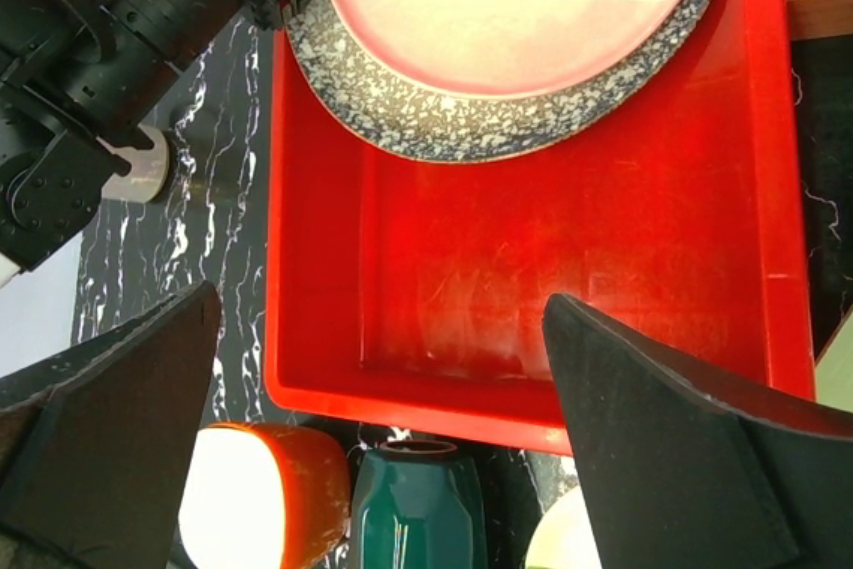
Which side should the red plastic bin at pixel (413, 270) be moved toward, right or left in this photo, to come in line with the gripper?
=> left
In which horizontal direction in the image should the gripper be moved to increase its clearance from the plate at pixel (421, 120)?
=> left
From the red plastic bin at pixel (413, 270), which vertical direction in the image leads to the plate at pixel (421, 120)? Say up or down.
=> up
